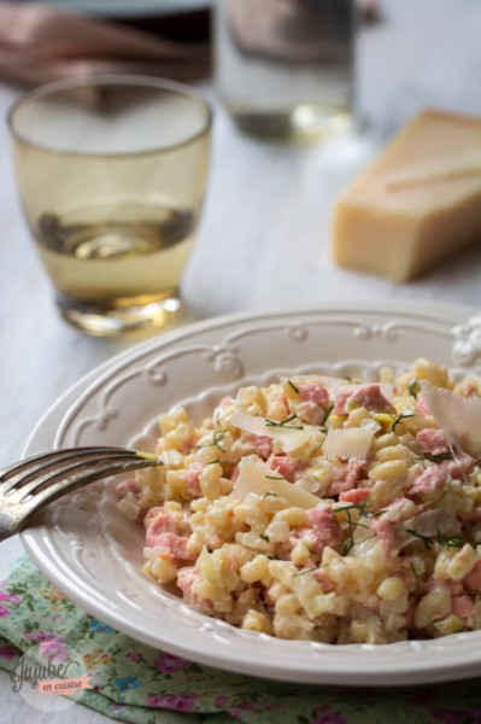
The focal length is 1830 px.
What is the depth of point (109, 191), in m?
0.822
